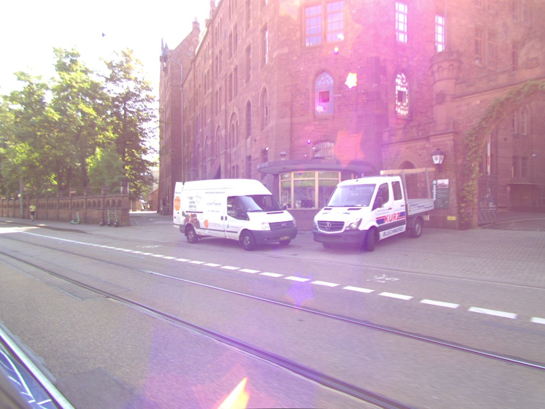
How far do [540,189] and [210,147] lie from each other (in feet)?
91.6

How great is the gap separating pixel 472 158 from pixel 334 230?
7510 millimetres

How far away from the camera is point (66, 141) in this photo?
38781 millimetres

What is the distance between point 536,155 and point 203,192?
23.3 metres

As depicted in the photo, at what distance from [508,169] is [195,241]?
68.3 feet

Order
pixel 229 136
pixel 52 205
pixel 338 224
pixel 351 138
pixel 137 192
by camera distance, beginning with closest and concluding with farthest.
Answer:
1. pixel 338 224
2. pixel 351 138
3. pixel 229 136
4. pixel 52 205
5. pixel 137 192

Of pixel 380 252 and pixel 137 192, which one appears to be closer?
pixel 380 252

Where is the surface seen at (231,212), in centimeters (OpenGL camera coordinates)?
(-152, -29, -1271)

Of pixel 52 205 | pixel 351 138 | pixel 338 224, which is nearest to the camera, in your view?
pixel 338 224

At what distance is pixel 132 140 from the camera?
42.7m

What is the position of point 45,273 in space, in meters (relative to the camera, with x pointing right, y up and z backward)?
(-5.19, -1.54, -7.99)

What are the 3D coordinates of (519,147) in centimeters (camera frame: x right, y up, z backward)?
(1712, 384, -2282)

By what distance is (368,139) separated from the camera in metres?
17.2

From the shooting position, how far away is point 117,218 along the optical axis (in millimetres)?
24382

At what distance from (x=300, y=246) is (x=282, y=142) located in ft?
27.1

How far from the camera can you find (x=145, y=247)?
13278 mm

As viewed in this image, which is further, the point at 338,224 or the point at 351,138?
the point at 351,138

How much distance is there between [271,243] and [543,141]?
23657 mm

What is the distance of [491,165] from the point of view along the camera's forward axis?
1566 centimetres

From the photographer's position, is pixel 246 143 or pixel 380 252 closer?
pixel 380 252

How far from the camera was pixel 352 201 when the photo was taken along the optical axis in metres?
11.1

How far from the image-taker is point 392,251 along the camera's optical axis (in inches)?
409

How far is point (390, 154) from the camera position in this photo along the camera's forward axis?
16811 mm
